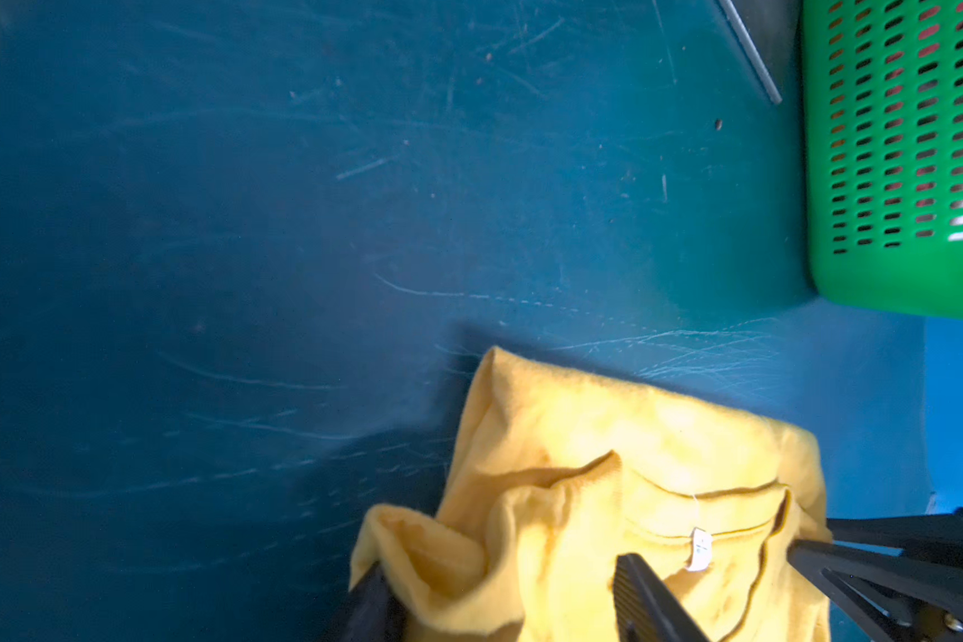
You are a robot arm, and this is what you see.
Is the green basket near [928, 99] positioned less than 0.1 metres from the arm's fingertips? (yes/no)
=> no
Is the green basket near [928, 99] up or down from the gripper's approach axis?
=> up
